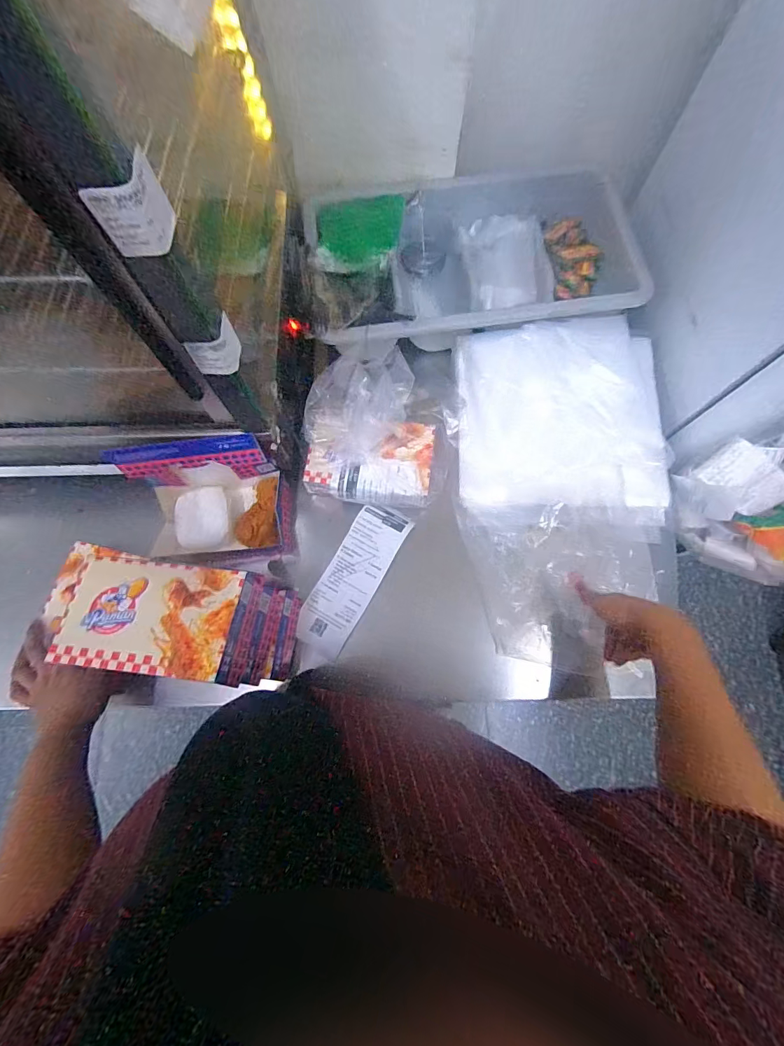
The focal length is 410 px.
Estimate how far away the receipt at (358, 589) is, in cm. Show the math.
Edges: (396, 511), (312, 651)
Physical size ≈ 23.1 cm
Apparent size = √((396 - 312)² + (651 - 511)²) = 163 px
Distance from the camera = focal length × physical size / apparent size = 410 × 23.1 / 163 = 58.1 cm
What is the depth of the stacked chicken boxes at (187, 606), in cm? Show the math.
Edges: (47, 600), (295, 635)
Physical size ≈ 29.0 cm
Apparent size = √((295 - 47)² + (635 - 600)²) = 250 px
Distance from the camera = focal length × physical size / apparent size = 410 × 29.0 / 250 = 47.6 cm
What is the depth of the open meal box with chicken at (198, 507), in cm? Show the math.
Edges: (104, 462), (275, 462)
Physical size ≈ 22.8 cm
Apparent size = 275 - 104 = 171 px
Distance from the camera = focal length × physical size / apparent size = 410 × 22.8 / 171 = 54.7 cm
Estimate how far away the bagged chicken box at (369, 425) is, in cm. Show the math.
Edges: (396, 342), (396, 506)
Physical size ≈ 22.0 cm
Apparent size = 506 - 342 = 164 px
Distance from the camera = focal length × physical size / apparent size = 410 × 22.0 / 164 = 55.0 cm
